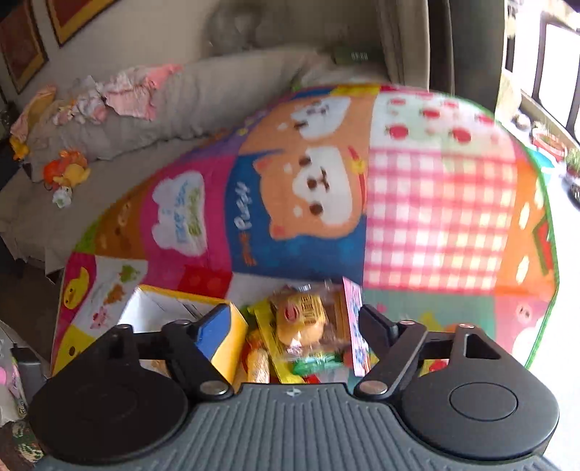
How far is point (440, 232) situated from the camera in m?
0.300

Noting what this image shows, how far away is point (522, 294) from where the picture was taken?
0.285 m

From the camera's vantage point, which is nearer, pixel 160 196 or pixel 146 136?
pixel 160 196

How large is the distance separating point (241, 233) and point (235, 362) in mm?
180

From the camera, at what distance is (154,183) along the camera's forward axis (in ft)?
1.533

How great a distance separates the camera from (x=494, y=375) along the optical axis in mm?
50

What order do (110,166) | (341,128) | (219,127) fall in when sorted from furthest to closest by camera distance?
1. (110,166)
2. (219,127)
3. (341,128)

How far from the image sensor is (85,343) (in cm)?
37.7

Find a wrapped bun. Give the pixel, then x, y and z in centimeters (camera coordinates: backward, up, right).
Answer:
(301, 321), at (-29.5, -8.6, 0.7)

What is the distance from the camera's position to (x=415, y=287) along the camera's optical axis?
1.108 feet

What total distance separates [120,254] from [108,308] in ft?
0.400

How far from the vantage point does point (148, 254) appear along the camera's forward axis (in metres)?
0.465

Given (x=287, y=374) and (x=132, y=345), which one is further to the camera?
(x=287, y=374)

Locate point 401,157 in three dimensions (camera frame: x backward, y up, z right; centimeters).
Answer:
(-30.1, 10.6, 13.0)

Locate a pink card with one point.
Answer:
[354,322]

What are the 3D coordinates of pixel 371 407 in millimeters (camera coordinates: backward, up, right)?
(-50, -35, 17)

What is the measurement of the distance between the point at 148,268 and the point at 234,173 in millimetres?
262

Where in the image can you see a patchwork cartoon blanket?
(435, 203)

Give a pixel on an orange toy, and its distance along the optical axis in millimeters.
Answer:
(67, 172), 970 millimeters

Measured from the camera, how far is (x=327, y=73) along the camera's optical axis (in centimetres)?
66.9

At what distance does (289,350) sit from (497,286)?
296mm
